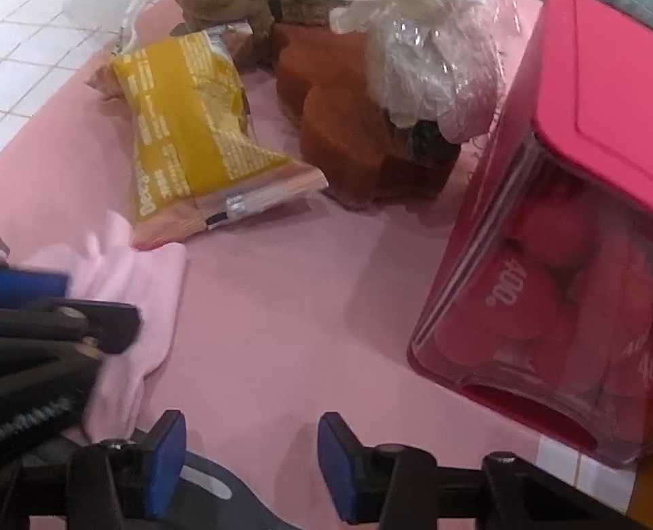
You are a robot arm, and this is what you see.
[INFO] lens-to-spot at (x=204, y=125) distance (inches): 7.7
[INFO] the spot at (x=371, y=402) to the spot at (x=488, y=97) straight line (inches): 5.0
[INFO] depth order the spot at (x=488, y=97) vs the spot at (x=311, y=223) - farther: spot at (x=311, y=223)
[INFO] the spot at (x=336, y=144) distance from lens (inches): 8.4
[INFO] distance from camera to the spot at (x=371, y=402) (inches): 7.4
